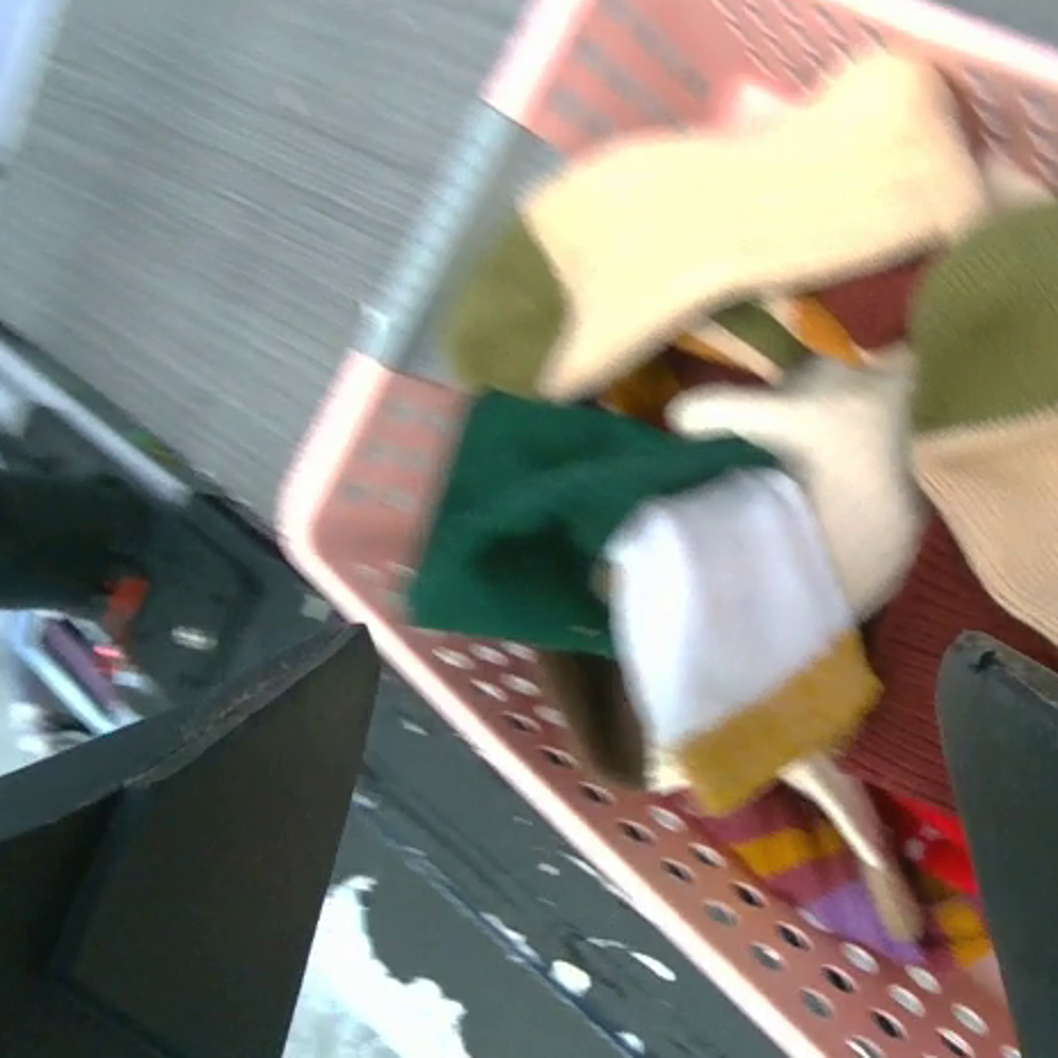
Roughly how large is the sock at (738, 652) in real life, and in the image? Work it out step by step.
Real size: about 6.0 cm
Endpoints: (677, 496), (783, 766)
Size in the image = sqrt((783 - 677)^2 + (766 - 496)^2) = 290 px
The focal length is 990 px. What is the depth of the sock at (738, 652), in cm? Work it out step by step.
Depth = focal length * real size / size in the image = 990 * 6.0 / 290 = 20.5 cm
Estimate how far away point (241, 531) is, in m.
0.43
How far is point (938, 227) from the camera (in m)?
0.20
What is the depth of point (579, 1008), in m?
0.33
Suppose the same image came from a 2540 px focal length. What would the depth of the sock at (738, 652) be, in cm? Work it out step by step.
Depth = focal length * real size / size in the image = 2540 * 6.0 / 290 = 52.6 cm
